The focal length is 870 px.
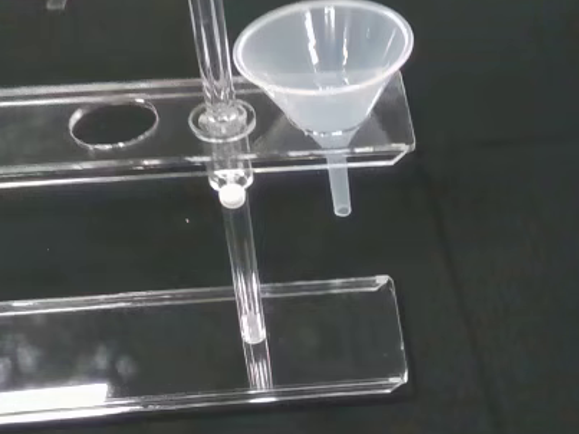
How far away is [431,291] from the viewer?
615mm

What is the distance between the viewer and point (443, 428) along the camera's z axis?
1.727 feet

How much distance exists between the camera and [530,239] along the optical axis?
64.8 centimetres

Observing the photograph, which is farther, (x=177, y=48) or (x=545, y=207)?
(x=177, y=48)

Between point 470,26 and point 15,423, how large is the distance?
58.5 centimetres

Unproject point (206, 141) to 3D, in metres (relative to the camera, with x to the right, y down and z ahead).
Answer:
(-0.043, -0.039, 0.456)

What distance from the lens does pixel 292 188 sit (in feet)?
2.333

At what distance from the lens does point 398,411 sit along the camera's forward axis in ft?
1.767

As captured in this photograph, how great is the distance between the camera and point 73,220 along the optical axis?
0.697 m

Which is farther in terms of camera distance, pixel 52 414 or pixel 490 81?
pixel 490 81

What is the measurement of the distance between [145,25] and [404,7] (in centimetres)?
26.9

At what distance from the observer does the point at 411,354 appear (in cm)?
57.3

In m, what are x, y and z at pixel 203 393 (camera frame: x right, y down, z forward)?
(-0.055, 0.112, 0.559)

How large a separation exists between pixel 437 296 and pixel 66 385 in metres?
0.255

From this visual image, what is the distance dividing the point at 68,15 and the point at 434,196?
47.2 centimetres

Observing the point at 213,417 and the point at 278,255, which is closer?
the point at 213,417

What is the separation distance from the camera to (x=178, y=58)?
34.34 inches
